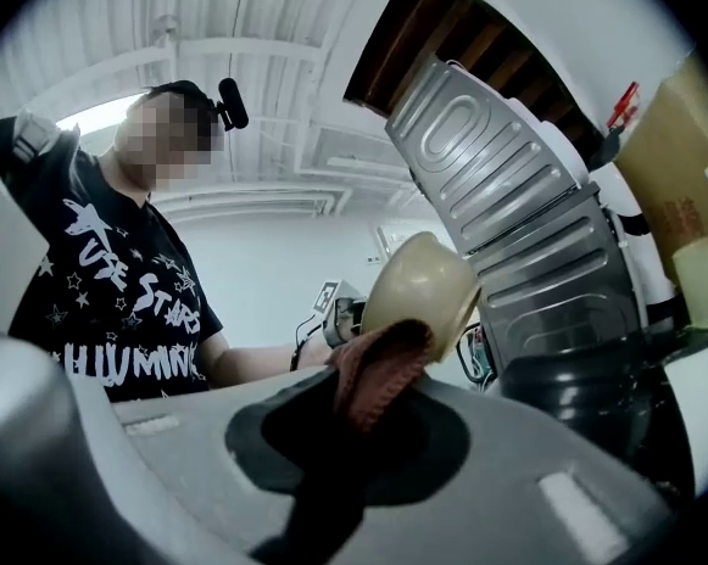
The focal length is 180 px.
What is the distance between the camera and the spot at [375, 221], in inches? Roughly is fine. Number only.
106
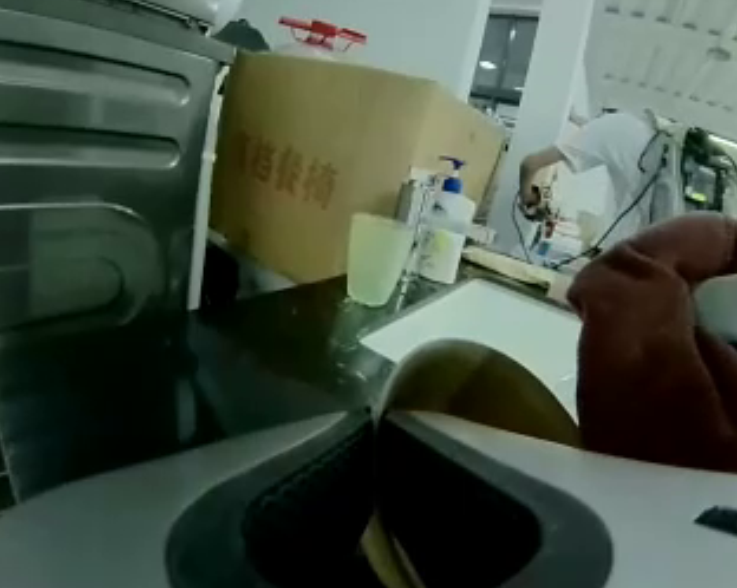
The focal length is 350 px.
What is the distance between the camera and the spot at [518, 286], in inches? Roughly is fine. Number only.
27
